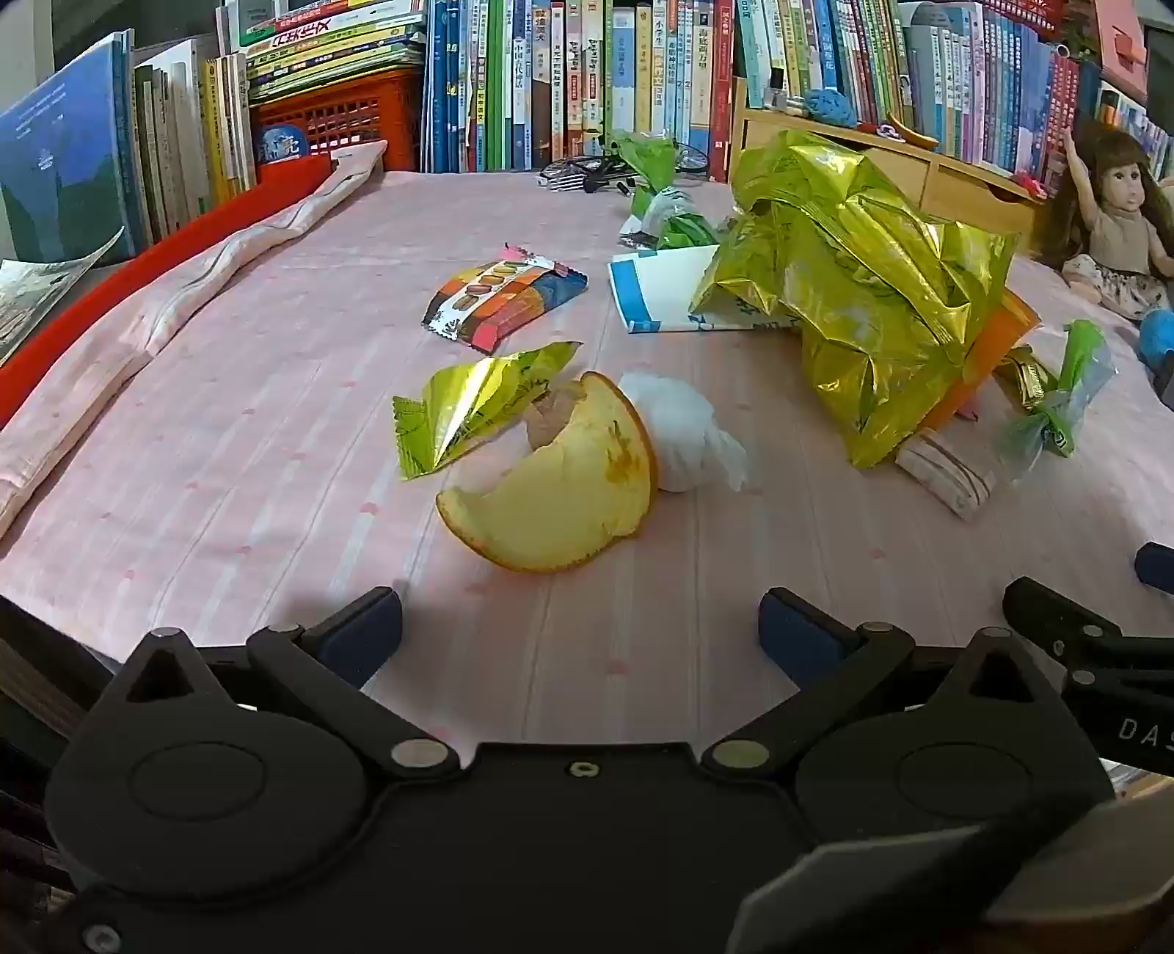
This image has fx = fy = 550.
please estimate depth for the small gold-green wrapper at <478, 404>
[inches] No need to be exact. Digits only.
7
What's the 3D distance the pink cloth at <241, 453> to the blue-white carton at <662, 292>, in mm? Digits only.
218
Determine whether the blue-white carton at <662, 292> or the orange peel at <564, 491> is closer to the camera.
orange peel
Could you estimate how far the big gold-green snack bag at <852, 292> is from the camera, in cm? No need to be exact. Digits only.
19
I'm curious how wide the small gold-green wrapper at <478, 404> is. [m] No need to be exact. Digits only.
0.03
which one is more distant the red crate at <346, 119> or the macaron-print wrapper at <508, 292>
red crate
